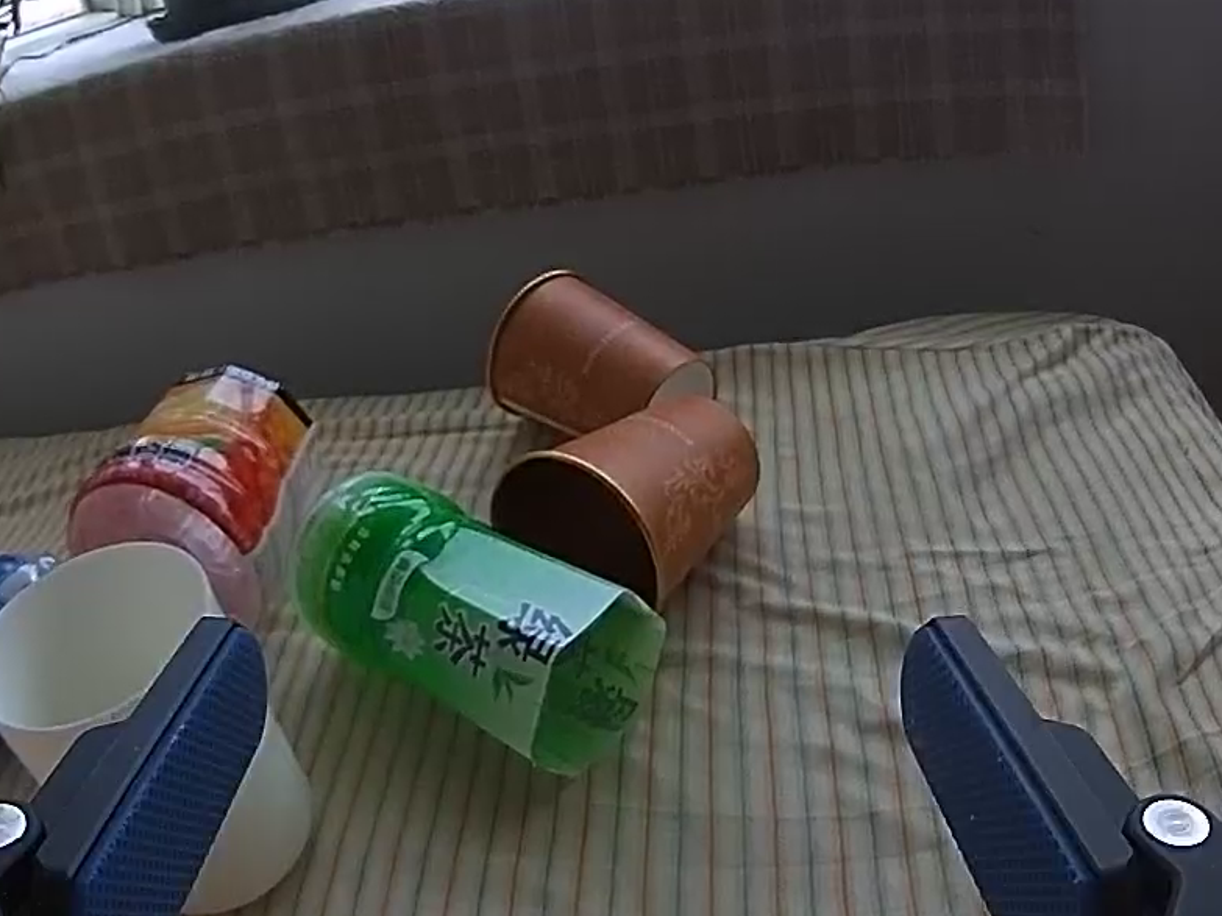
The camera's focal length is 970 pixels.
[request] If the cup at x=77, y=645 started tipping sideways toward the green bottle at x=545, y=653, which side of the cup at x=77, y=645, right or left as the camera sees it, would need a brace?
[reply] Right.
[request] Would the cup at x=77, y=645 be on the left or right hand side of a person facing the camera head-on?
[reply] Right.
